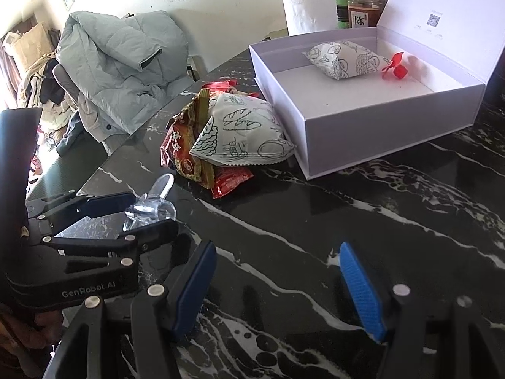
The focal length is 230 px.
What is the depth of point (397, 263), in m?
0.14
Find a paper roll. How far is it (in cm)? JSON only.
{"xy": [310, 10], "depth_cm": 28.4}
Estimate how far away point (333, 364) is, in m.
0.10
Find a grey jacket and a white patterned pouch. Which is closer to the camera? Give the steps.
Grey jacket: at (126, 67), depth ≈ 61.3 cm
White patterned pouch: at (242, 132), depth ≈ 18.3 cm
Depths: 18.3 < 61.3
Closer to the camera: white patterned pouch
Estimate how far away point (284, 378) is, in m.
0.10
